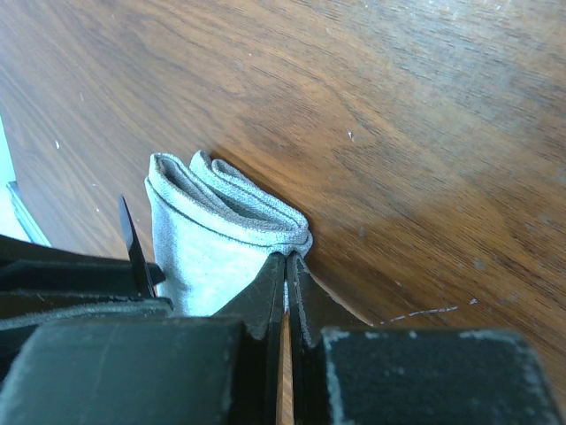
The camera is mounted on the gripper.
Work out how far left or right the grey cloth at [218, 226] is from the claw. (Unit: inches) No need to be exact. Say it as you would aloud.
one inch left
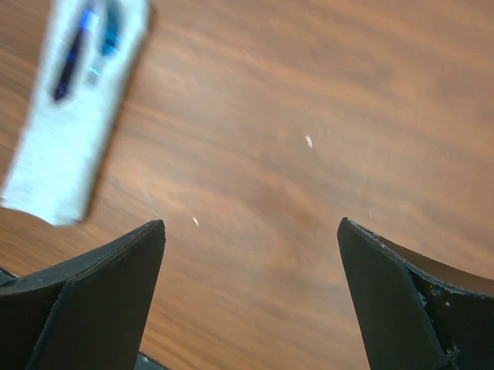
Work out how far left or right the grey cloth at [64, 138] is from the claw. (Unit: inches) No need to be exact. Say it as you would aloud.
seven inches left
